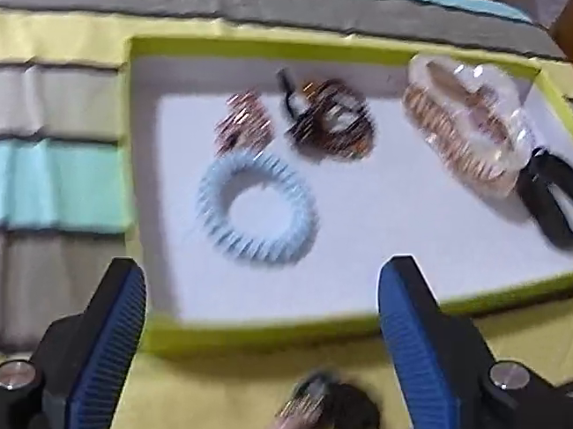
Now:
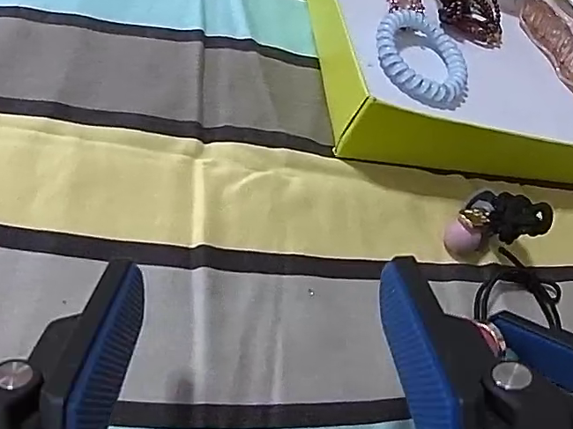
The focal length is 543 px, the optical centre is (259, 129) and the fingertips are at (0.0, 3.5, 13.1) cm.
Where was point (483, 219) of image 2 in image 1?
[313, 408]
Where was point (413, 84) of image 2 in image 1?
[241, 247]
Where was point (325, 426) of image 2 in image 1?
out of view
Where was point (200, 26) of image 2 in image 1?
[4, 216]
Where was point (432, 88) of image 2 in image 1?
[264, 248]
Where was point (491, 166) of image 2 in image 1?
[337, 328]
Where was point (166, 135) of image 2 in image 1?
out of view
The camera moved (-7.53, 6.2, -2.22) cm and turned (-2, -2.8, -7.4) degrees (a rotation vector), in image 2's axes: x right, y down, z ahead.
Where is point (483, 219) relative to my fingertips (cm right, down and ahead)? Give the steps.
Match in image 1: (313, 408)
Lens distortion: too large to triangulate
Estimated depth ≈ 19.8 cm
Right of the camera ≈ 8.8 cm
Down from the camera ≈ 3.5 cm
Offset = (right, down, depth) - fingertips = (8.8, 3.5, 19.8) - (0.0, 3.5, 13.1) = (8.8, 0.0, 6.7) cm
Would closing now pinch that exact spot? no
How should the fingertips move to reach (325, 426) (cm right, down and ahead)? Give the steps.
Match in image 1: out of view, so can't triangulate
Estimated depth ≈ 14.8 cm
Right of the camera ≈ 2.0 cm
Down from the camera ≈ 9.1 cm
Offset = (right, down, depth) - fingertips = (2.0, 9.1, 14.8) - (0.0, 3.5, 13.1) = (2.0, 5.6, 1.7) cm
Would closing now pinch that exact spot? no
